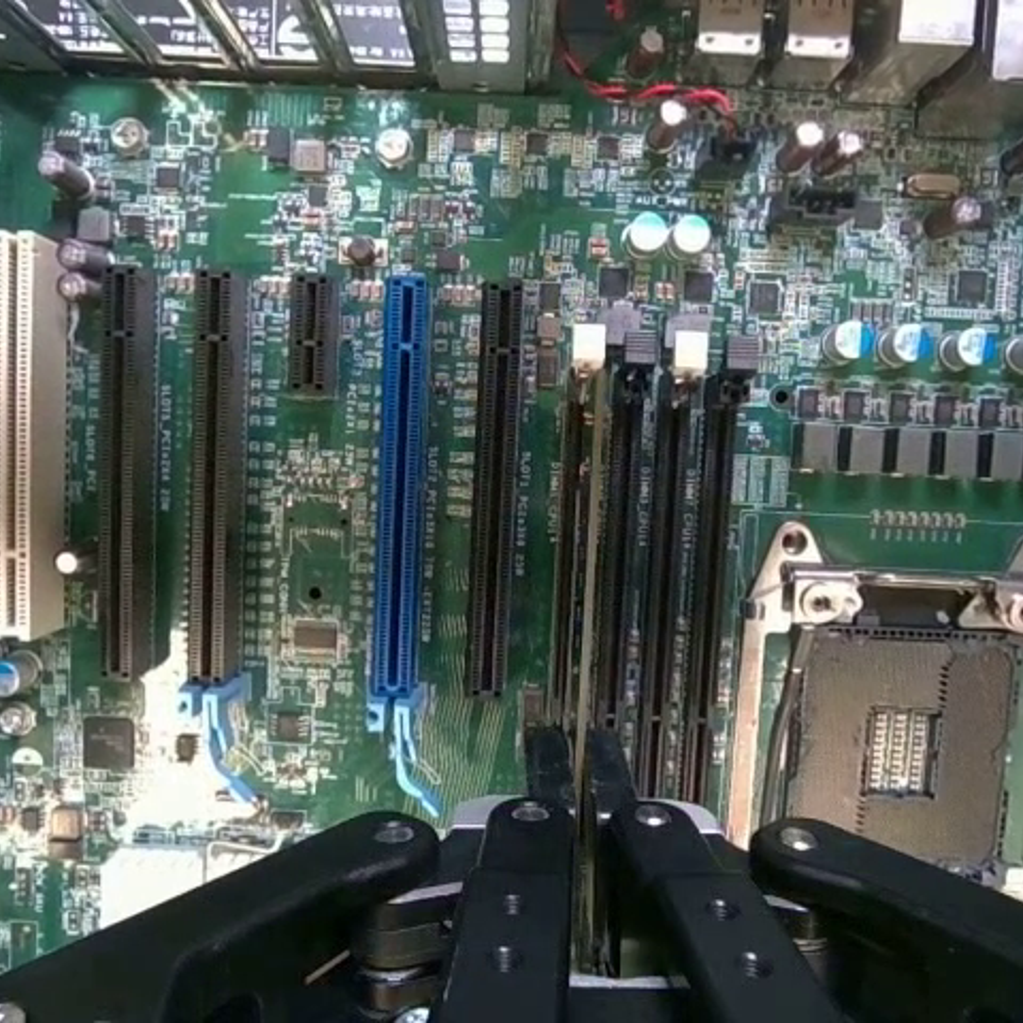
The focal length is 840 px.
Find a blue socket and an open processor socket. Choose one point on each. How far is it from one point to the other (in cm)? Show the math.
Blue socket: at (399, 493), depth: about 17.8 cm
Open processor socket: at (911, 723), depth: about 18.9 cm
Gap across the image: about 12.6 cm
Depth gap = 18.9 - 17.8 = 1.1 cm
Distance = sqrt(gap across the image^2 + depth gap^2) = sqrt(12.6^2 + 1.1^2) = 12.6 cm
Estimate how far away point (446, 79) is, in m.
0.175
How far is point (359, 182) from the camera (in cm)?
18.1
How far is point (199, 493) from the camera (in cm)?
17.8
